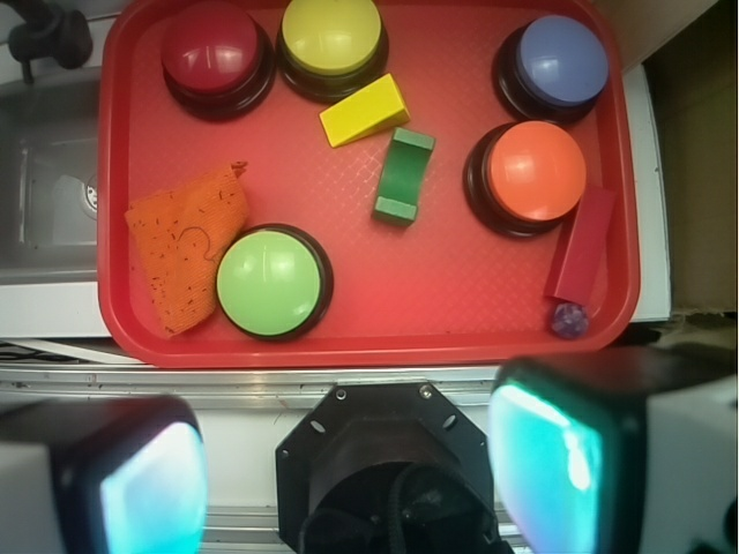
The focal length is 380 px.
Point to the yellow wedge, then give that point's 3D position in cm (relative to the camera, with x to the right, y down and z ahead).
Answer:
[364,112], at (1.0, -12.4, 27.6)

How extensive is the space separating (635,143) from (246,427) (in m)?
0.391

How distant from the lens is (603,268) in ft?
0.952

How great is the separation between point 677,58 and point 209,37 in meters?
0.377

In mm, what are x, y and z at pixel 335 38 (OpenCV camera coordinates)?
(-11, -170, 258)

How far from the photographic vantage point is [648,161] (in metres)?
0.304

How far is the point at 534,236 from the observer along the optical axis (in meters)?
0.287

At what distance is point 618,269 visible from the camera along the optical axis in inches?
11.19

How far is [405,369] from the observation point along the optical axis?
278mm

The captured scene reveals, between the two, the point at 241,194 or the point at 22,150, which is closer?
the point at 241,194

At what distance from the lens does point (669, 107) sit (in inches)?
11.72

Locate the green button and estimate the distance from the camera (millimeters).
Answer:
(268, 283), 252 millimeters

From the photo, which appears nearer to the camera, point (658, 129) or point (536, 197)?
point (536, 197)

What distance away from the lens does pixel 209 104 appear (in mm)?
273

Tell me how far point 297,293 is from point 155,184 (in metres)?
0.145

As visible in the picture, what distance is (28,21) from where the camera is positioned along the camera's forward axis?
250mm

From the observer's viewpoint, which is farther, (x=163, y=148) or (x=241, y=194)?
(x=163, y=148)

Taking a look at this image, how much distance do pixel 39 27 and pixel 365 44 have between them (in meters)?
0.255

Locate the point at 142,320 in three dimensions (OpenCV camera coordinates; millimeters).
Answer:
(-158, 29, 283)
